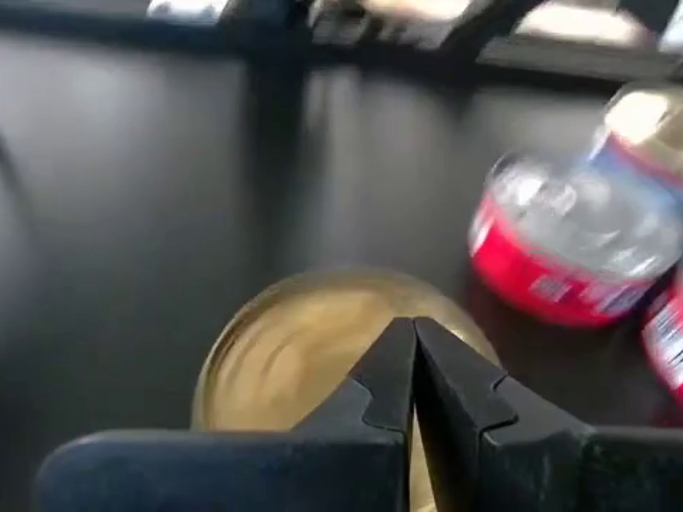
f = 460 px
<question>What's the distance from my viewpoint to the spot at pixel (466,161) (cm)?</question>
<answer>The spot at pixel (466,161) sits about 26.8 centimeters away.</answer>
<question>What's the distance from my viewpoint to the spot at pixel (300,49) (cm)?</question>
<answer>The spot at pixel (300,49) sits about 34.0 centimeters away.</answer>
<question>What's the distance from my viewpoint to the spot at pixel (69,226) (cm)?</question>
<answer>The spot at pixel (69,226) sits about 20.9 centimeters away.</answer>
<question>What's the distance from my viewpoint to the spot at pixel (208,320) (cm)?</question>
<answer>The spot at pixel (208,320) sits about 18.1 centimeters away.</answer>
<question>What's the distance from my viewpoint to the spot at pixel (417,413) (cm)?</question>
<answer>The spot at pixel (417,413) sits about 9.0 centimeters away.</answer>
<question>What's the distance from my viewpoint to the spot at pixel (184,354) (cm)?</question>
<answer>The spot at pixel (184,354) sits about 17.0 centimeters away.</answer>
